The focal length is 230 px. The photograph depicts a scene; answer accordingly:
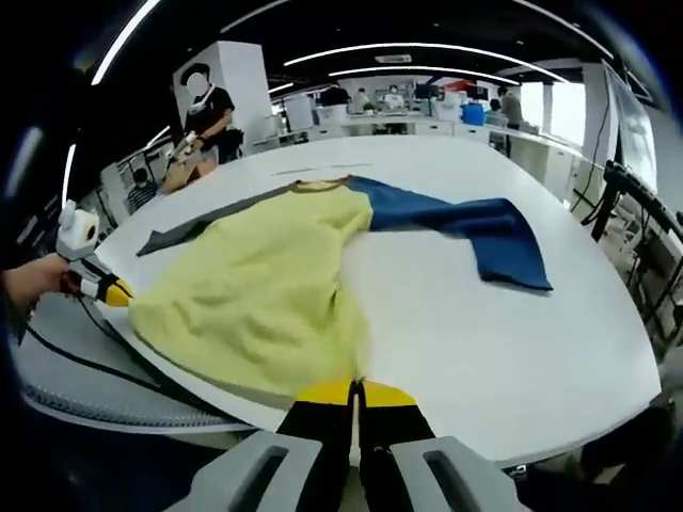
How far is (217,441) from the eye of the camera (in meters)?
0.11

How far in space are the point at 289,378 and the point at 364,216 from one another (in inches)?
8.71

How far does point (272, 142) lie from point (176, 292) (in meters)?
3.14

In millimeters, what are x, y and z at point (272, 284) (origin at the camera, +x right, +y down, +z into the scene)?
(-76, 9, 209)

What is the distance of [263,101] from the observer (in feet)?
7.73

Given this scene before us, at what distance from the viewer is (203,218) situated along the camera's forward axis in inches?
17.28

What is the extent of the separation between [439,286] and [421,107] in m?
6.23

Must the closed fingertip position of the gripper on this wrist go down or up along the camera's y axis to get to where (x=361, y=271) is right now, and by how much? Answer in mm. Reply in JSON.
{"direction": "up", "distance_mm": 59}

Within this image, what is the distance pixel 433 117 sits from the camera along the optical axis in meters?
1.94

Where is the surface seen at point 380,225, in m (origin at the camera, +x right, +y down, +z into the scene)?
(0.038, -0.066, 0.292)

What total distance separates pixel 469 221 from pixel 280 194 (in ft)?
1.20

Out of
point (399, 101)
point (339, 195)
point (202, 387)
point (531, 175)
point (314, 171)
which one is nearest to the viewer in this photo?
point (202, 387)

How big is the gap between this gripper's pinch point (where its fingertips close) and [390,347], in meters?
0.04

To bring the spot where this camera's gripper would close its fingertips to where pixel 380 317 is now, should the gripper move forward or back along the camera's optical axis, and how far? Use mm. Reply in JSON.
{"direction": "forward", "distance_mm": 55}

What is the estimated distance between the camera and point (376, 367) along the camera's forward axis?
0.15 metres

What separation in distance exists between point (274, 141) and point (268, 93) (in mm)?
920

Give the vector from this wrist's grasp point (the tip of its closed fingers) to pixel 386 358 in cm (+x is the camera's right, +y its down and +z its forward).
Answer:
(1.4, 0.5, 2.6)

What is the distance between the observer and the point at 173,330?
18.4cm

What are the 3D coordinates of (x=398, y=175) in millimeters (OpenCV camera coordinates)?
(101, -214, 444)

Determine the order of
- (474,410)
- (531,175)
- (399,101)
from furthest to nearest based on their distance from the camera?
(399,101) > (531,175) > (474,410)

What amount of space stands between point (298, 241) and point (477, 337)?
21.0 cm

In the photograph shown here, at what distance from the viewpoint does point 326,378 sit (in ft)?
0.44

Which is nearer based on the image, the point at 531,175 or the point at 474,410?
the point at 474,410

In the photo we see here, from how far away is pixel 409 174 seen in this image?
17.45 inches

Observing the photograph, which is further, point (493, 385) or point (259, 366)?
point (259, 366)

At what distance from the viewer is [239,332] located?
0.17 metres

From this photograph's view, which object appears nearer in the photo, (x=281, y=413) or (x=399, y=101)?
(x=281, y=413)
